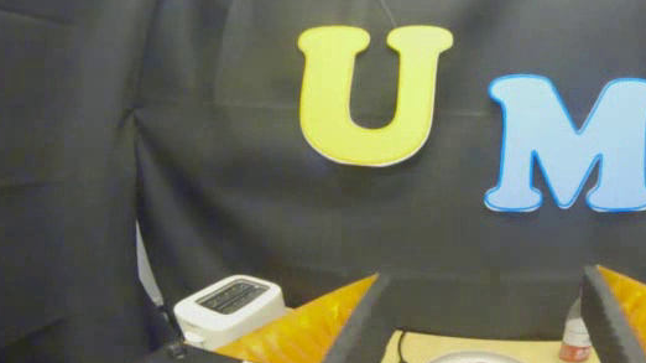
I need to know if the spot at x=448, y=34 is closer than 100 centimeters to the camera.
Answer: Yes.
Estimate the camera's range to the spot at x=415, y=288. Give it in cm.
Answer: 82.3 centimeters.
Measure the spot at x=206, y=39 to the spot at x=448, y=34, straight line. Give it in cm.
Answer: 64.5 centimeters.
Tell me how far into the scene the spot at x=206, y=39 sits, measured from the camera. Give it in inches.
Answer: 38.7 inches.
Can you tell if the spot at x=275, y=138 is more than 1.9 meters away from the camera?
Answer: No.
